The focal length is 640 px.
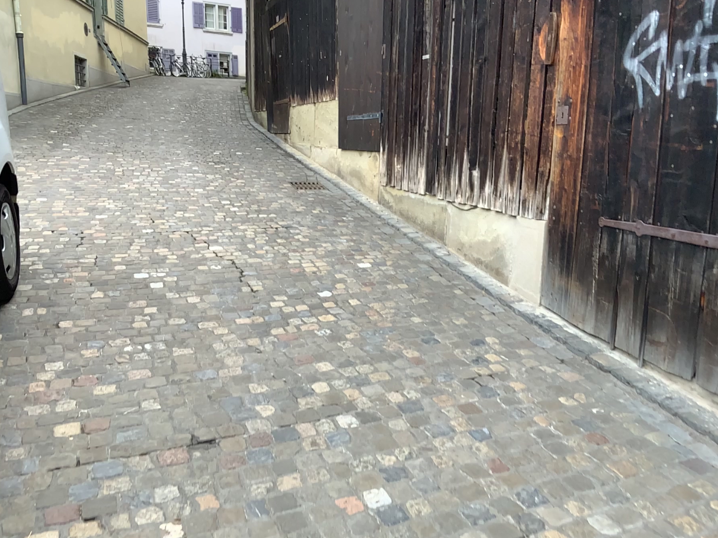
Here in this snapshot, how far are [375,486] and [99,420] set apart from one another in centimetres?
115

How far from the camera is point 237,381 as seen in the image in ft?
9.73

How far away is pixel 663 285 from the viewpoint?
3.03 metres

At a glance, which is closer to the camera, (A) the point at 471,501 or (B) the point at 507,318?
(A) the point at 471,501

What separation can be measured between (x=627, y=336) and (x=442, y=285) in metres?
1.46

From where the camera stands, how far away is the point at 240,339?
3432mm

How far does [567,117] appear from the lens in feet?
12.0

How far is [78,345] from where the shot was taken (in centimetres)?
323

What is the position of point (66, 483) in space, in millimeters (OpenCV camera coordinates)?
(-989, 725, 2171)

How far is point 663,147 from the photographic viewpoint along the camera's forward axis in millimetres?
2983

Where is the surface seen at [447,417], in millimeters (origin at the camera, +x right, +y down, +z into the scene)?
(378, 631, 2727)

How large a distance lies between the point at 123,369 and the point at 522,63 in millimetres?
2966

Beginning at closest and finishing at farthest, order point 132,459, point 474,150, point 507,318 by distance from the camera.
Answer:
1. point 132,459
2. point 507,318
3. point 474,150

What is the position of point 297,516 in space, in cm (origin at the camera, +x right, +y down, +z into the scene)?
(-20, 80, 208)

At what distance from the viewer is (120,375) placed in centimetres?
295

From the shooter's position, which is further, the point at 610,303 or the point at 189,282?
the point at 189,282

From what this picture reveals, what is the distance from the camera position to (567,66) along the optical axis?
11.9 ft

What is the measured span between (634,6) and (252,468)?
2759 mm

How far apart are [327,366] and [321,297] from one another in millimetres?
1010

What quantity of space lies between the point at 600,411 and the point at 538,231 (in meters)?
1.48

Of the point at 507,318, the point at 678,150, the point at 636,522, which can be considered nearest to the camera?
the point at 636,522

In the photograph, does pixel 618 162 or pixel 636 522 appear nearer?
pixel 636 522

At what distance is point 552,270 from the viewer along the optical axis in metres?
3.86
